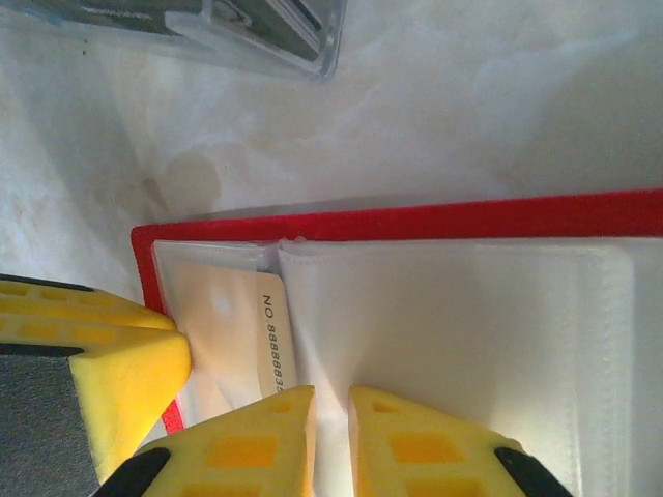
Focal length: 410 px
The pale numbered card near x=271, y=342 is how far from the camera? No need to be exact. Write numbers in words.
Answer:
Ten centimetres
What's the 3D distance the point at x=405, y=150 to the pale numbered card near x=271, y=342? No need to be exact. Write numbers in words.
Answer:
Six centimetres
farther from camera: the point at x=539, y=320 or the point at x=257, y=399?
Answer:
The point at x=257, y=399
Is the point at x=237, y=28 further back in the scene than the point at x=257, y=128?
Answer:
No
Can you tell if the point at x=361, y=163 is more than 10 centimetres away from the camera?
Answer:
No
